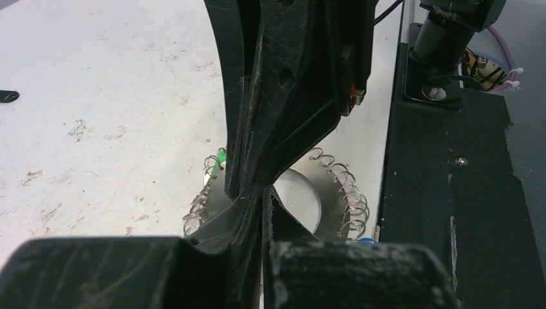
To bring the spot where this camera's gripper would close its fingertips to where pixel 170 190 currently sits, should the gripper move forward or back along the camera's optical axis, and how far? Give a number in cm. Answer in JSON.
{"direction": "forward", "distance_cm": 13.1}

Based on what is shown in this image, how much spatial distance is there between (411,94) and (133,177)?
1.137ft

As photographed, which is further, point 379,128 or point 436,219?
point 379,128

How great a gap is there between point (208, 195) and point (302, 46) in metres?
0.20

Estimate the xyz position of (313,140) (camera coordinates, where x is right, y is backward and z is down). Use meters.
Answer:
(0.025, -0.170, -0.011)

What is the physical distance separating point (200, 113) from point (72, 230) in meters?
0.18

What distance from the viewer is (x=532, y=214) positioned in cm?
26.4

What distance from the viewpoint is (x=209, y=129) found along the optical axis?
0.33 meters

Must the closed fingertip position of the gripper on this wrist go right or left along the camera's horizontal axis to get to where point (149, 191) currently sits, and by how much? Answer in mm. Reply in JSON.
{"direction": "left", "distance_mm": 119}

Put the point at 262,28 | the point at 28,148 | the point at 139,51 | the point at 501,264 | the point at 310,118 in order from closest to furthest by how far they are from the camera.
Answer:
the point at 262,28, the point at 310,118, the point at 501,264, the point at 28,148, the point at 139,51

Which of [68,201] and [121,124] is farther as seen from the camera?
[121,124]

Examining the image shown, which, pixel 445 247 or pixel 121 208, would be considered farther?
pixel 121 208

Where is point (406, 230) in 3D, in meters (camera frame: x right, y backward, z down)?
(0.125, -0.255, 0.067)

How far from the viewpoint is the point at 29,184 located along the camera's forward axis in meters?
0.29

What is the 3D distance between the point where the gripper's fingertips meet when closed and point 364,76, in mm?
82

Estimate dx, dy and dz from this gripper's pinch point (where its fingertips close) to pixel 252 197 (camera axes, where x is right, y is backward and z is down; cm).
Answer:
(-0.3, 2.9, 0.0)

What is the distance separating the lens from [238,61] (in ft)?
0.42

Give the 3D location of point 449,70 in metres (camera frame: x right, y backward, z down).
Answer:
(0.244, -0.378, -0.120)

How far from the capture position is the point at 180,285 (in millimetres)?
39

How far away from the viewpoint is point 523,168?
0.968 feet

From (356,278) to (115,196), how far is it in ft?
0.98

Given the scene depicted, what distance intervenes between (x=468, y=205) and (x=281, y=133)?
0.24 metres

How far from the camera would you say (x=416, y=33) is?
0.44m

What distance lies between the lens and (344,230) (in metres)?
0.26

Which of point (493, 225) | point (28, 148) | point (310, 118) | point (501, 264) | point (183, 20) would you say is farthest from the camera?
point (183, 20)

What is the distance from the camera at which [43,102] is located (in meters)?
0.36

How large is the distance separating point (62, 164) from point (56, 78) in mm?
168
